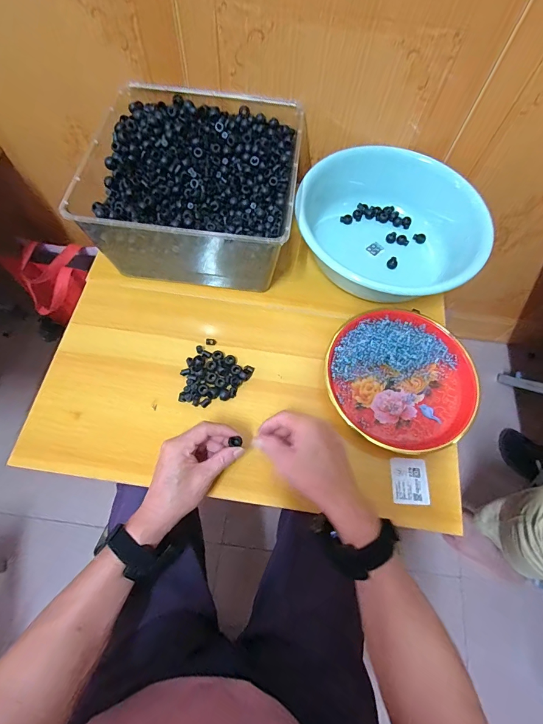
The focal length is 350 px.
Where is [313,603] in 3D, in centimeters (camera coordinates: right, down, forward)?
(5.3, 31.0, 44.9)

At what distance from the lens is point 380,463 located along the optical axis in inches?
18.96

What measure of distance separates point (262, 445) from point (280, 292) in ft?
0.875

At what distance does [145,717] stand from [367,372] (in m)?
0.450

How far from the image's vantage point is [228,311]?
0.559 meters

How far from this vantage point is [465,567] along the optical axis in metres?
0.849

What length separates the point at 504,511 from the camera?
66.0 centimetres

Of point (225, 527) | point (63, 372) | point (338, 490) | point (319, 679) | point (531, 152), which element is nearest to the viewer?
point (338, 490)

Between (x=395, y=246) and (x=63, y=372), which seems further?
(x=395, y=246)

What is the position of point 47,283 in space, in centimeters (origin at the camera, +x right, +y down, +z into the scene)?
(-51.5, -18.0, 80.9)

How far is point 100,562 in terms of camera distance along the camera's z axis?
36.6cm

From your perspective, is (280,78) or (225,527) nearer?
(280,78)

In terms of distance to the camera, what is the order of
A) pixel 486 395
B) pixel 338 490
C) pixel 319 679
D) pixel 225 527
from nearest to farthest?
pixel 338 490 < pixel 319 679 < pixel 225 527 < pixel 486 395

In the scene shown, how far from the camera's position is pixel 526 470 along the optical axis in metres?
0.899

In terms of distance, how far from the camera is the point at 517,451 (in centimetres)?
93.4

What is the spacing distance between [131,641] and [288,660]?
0.626 ft

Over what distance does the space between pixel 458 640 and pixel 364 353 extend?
81.0 cm

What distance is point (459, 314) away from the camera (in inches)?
38.52

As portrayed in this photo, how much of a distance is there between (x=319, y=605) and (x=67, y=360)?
483 mm

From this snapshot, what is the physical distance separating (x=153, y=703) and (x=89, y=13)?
843 mm

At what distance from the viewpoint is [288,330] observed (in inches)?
22.07

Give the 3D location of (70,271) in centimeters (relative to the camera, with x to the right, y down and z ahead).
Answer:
(-47.1, -21.2, 82.2)

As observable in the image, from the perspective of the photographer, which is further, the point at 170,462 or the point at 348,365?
the point at 348,365
